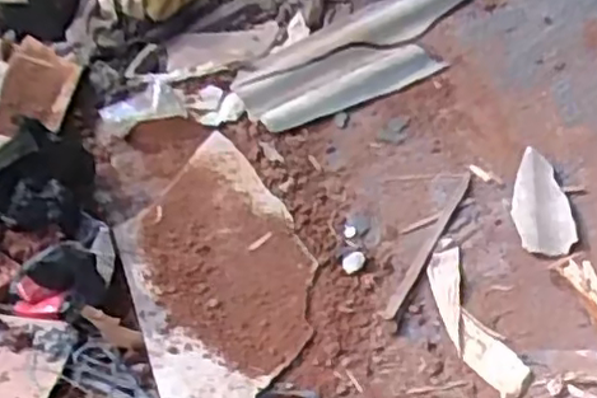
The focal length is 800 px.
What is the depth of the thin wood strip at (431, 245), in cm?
84.9
